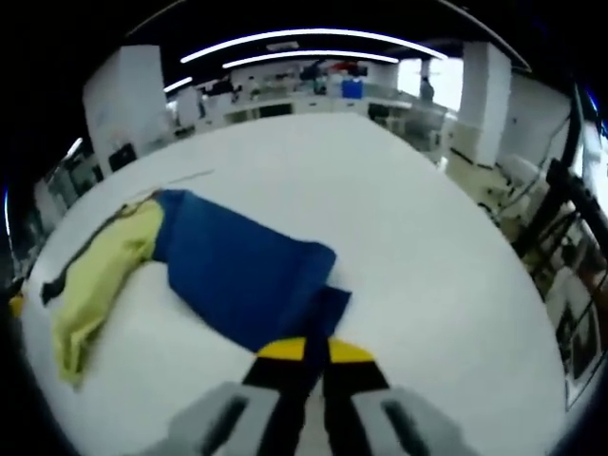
front-most of the blue sleeve at (253, 275), the desk at (408, 237): blue sleeve
closest to lens, the surface at (162, 152) or the surface at (401, 185): surface at (401, 185)
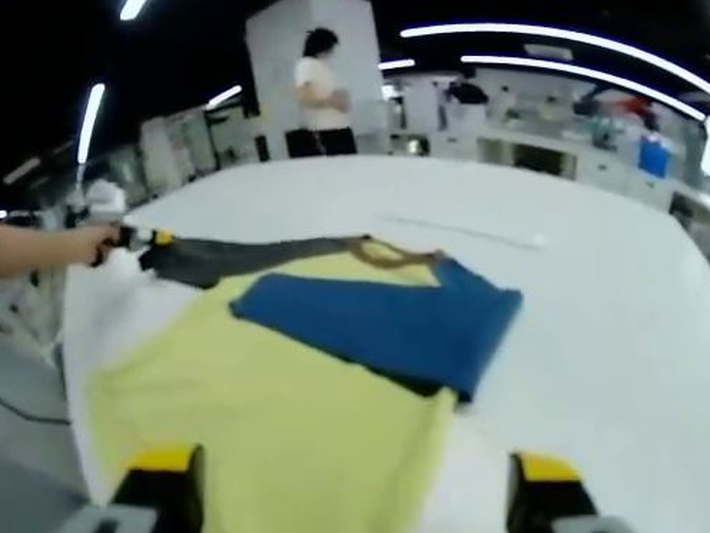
front-most of the yellow template at (281, 443), the surface at (398, 129): yellow template at (281, 443)
closest to lens, the flat blue garment at (382, 325) or the surface at (112, 165): flat blue garment at (382, 325)
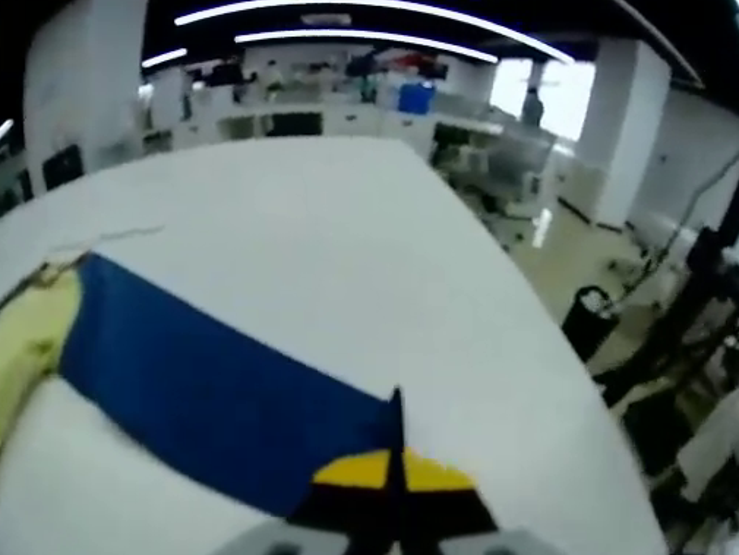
front-most of the surface at (287, 495), the blue sleeve at (215, 400): surface at (287, 495)
closest to lens, the surface at (217, 113) or the surface at (543, 530): surface at (543, 530)
